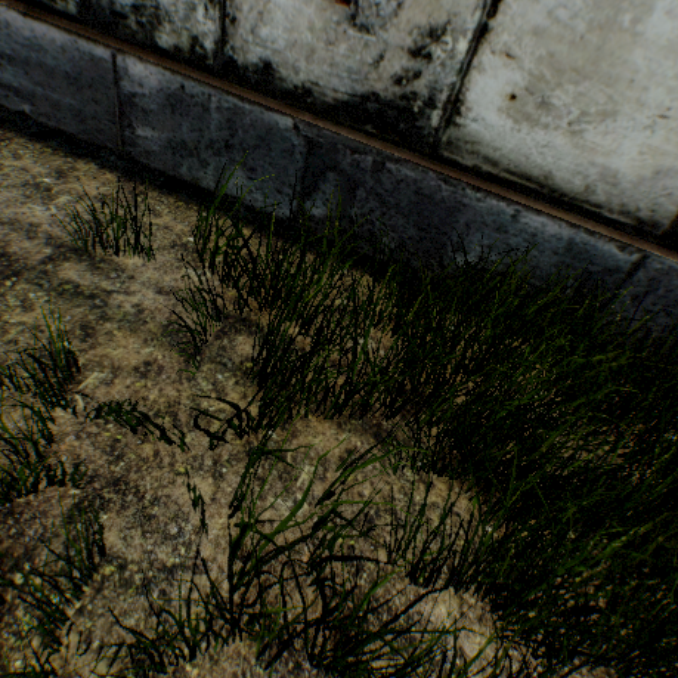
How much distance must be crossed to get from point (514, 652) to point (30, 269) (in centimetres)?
271

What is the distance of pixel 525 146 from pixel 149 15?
2055 mm

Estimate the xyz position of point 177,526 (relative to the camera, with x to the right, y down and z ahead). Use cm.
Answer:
(-57, 67, 173)

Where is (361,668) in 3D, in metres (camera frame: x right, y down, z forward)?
(0.07, 0.95, 1.41)

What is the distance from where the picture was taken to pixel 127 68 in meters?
2.61

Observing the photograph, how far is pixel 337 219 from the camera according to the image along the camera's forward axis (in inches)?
101

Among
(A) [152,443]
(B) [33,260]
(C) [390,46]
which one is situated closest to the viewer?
(A) [152,443]

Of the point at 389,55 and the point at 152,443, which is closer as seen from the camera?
the point at 152,443

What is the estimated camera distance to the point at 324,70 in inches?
91.2

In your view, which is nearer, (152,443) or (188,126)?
(152,443)

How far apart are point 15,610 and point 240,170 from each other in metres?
2.29

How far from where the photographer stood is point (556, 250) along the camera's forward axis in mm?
2490

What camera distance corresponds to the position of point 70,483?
175cm

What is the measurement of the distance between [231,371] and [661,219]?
2.21 metres

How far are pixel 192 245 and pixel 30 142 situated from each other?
1.48 metres

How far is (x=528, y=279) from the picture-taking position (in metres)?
2.56

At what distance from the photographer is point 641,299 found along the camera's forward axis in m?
2.51

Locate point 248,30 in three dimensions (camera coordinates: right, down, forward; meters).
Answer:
(-0.45, -1.56, 2.31)

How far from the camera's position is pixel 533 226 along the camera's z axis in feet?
8.02

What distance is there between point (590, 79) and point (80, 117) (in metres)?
2.88

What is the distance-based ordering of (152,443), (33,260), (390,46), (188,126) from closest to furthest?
(152,443)
(390,46)
(33,260)
(188,126)

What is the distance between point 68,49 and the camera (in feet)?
8.68

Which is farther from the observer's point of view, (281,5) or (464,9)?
(281,5)
